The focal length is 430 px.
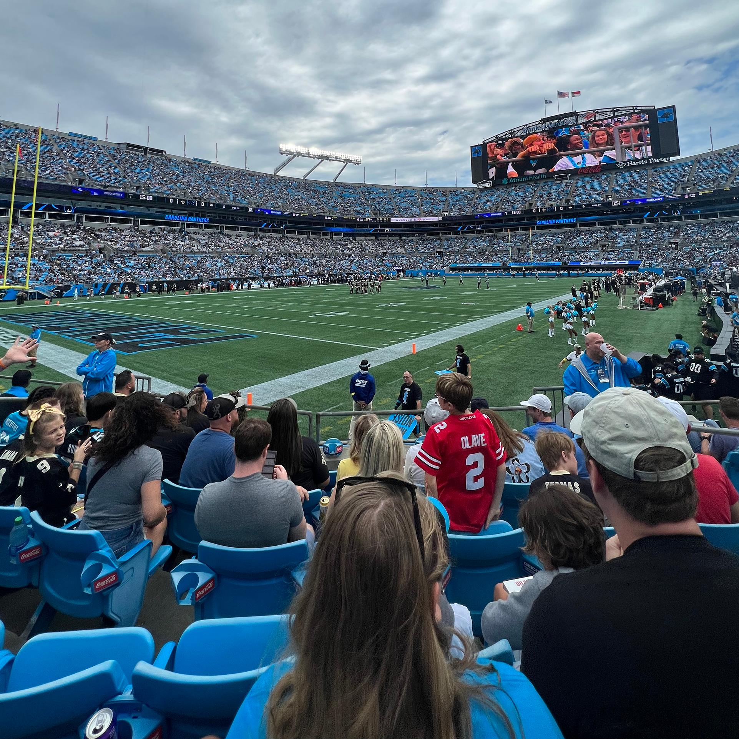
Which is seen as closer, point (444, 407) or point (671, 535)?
point (671, 535)

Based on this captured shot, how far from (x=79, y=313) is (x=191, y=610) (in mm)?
31147

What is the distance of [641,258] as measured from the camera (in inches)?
2613

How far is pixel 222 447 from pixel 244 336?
17806 mm

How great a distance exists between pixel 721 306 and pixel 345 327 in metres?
20.2

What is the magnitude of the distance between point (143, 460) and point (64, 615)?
1660mm

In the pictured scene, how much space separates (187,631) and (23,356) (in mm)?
5103

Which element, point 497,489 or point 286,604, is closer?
point 286,604

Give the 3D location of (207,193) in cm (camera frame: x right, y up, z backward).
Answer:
(-2919, 3169, -7781)

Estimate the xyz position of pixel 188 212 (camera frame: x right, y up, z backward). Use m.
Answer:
(-31.13, 27.02, -74.50)

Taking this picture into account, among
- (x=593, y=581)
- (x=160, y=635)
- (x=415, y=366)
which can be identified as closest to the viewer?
(x=593, y=581)

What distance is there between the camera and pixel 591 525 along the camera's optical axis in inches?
81.3

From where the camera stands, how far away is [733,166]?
7456cm

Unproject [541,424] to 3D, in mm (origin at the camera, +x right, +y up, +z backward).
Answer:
(2032, -655, -5113)

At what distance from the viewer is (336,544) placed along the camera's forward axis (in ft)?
3.73

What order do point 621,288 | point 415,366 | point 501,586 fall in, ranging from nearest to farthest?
point 501,586 < point 415,366 < point 621,288

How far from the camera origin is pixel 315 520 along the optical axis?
13.6ft

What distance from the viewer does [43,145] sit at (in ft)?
209

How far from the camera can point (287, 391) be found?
1244 centimetres

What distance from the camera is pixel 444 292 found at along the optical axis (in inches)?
1805

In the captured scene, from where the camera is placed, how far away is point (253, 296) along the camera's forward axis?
42.8 meters

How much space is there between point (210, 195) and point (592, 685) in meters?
88.5

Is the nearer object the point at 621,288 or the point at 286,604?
the point at 286,604
